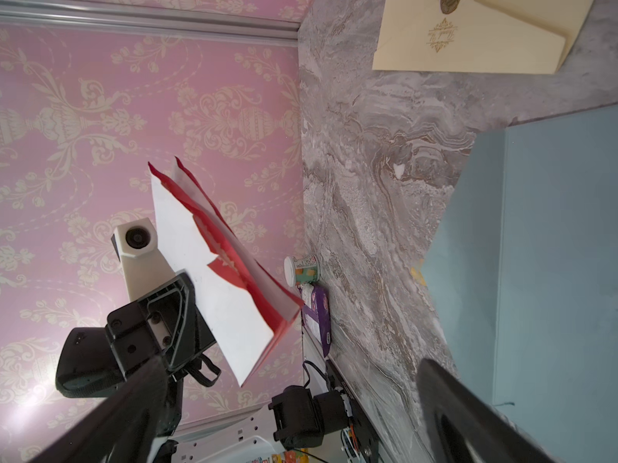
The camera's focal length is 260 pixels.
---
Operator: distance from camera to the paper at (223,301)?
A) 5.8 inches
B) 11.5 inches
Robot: A) 5.8 inches
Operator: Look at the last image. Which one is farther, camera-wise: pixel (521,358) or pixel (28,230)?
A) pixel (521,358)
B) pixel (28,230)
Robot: B) pixel (28,230)
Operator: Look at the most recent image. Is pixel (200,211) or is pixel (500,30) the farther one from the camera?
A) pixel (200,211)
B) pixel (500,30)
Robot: B) pixel (500,30)
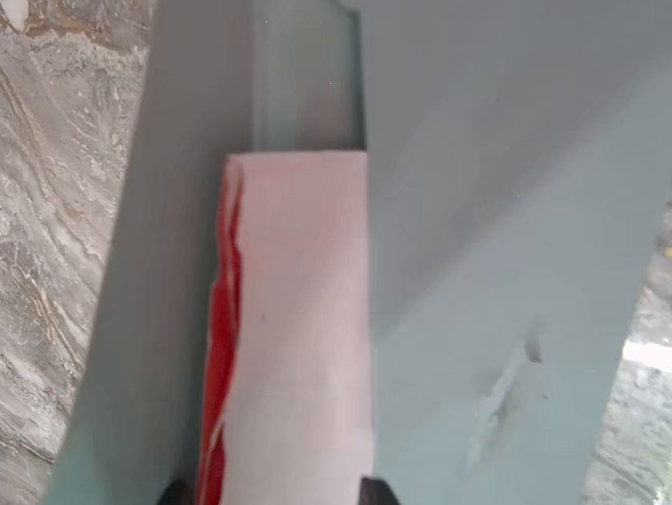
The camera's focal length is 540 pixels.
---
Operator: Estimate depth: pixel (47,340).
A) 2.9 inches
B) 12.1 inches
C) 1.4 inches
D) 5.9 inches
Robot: B) 12.1 inches
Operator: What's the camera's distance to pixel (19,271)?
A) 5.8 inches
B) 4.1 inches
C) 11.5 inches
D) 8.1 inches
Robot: C) 11.5 inches
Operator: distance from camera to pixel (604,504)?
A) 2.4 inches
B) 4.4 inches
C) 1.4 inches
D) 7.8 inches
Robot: D) 7.8 inches
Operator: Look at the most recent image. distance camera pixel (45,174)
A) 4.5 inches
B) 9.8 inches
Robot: B) 9.8 inches
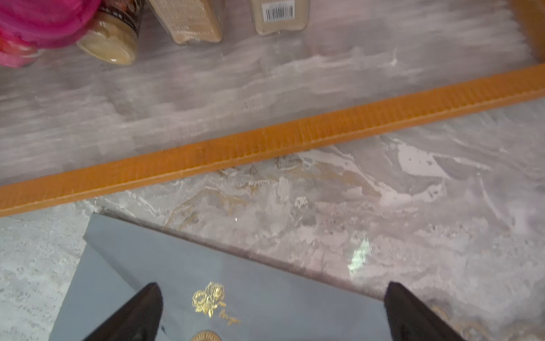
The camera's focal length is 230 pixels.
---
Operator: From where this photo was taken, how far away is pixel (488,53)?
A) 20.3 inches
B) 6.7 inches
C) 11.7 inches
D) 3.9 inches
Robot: B) 6.7 inches
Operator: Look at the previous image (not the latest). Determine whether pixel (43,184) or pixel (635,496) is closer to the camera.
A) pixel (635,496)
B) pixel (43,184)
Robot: A) pixel (635,496)
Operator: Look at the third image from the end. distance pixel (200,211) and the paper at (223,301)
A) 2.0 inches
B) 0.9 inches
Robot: A) 2.0 inches
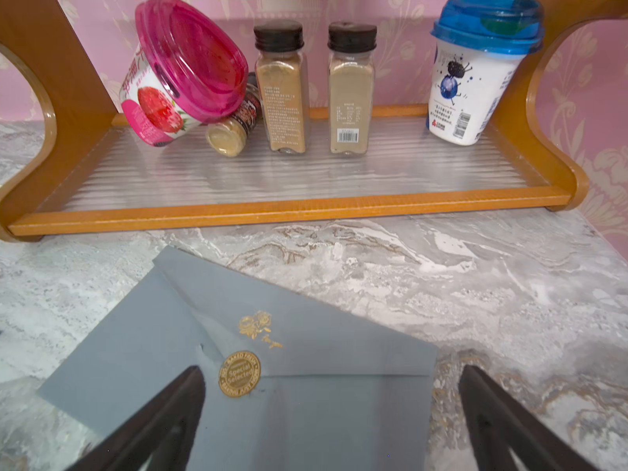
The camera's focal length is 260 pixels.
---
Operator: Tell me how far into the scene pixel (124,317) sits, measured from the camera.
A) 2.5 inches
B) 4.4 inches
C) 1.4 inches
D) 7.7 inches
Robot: D) 7.7 inches
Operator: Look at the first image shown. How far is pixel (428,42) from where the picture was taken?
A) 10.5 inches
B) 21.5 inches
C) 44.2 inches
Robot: A) 10.5 inches
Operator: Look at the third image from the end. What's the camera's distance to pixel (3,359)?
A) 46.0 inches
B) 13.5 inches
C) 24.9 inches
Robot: B) 13.5 inches
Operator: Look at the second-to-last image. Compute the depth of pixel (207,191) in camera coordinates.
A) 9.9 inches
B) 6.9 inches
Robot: B) 6.9 inches
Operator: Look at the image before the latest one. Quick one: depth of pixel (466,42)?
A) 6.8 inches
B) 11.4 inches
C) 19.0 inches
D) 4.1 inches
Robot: A) 6.8 inches
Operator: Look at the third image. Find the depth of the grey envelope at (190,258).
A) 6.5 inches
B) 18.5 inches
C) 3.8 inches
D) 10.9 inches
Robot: A) 6.5 inches
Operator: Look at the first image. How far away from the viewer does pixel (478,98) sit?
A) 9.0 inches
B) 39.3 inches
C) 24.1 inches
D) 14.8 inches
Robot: A) 9.0 inches
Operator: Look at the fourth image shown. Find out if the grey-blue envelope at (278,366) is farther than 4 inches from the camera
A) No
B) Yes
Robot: B) Yes
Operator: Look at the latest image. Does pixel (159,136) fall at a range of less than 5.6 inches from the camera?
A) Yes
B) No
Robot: B) No
